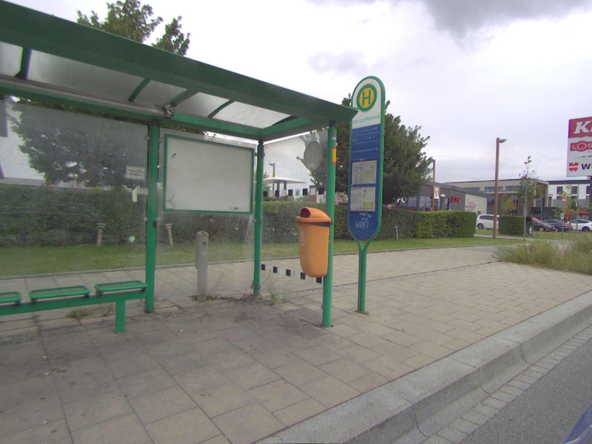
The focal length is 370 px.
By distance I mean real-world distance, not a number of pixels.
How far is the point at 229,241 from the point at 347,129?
8572 mm

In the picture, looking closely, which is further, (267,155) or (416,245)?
(416,245)

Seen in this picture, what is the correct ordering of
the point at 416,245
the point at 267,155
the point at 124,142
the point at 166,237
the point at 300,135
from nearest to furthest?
the point at 124,142 → the point at 300,135 → the point at 267,155 → the point at 166,237 → the point at 416,245

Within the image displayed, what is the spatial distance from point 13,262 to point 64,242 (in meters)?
2.66

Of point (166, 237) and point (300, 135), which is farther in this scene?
point (166, 237)

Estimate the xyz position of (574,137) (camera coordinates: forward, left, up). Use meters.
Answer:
(66.17, -51.80, 15.17)

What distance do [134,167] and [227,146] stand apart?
1.22 metres

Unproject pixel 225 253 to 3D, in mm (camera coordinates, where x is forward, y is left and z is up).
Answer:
(8860, 1663, -725)

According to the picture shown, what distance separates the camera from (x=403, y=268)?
8.24 m

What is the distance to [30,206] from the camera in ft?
29.2

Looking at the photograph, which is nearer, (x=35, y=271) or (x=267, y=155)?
(x=267, y=155)

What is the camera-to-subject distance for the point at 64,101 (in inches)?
152

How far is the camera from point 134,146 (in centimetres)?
429

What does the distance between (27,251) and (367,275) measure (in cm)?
721

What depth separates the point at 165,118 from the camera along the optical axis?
4427mm

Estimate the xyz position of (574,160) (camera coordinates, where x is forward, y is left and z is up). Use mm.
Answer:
(66180, -51788, 11116)

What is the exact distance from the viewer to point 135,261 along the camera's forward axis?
24.6 ft

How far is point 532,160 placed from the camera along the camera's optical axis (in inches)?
1108

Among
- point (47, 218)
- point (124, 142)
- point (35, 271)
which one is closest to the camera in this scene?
point (124, 142)

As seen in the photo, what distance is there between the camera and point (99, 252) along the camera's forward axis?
8.27 m

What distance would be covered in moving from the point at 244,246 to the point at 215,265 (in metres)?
3.14

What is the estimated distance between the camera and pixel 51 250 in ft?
27.4

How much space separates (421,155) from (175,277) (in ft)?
42.1
